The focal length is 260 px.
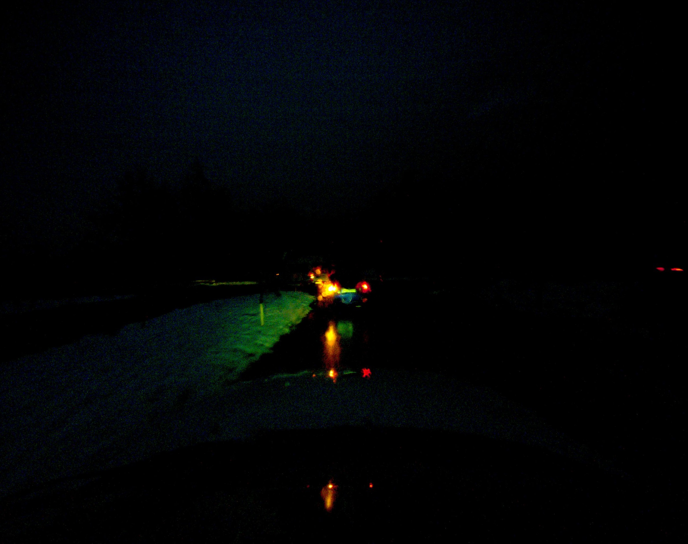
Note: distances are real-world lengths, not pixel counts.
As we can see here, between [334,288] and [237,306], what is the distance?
3.61 metres

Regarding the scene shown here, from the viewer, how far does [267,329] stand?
6.30m

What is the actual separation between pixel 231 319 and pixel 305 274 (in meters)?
12.7

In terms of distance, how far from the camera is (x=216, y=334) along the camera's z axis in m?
5.53

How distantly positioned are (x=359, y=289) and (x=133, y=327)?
660 centimetres

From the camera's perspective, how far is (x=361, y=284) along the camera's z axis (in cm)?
965

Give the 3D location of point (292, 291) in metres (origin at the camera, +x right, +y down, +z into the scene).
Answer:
(-3.71, 1.37, 16.82)

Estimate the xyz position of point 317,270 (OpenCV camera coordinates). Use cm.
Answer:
(-243, -2, 1963)

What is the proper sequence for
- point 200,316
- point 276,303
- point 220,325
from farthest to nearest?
point 276,303, point 200,316, point 220,325

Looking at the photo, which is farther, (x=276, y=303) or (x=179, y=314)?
(x=276, y=303)

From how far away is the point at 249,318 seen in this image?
752 cm

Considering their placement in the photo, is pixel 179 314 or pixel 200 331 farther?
pixel 179 314

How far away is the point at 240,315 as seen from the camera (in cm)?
775

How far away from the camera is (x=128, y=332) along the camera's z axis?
227 inches

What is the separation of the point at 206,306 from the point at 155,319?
2286mm

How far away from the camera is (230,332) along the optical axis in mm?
5781

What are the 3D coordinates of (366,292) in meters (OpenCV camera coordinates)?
(0.67, 0.80, 9.71)

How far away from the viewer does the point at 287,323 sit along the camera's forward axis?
7.16 m

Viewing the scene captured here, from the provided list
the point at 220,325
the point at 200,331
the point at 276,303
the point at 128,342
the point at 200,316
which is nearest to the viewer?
the point at 128,342

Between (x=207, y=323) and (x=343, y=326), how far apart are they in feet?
14.8

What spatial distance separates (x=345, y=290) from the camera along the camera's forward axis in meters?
9.59

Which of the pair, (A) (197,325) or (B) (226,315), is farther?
(B) (226,315)

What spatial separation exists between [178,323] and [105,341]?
167cm
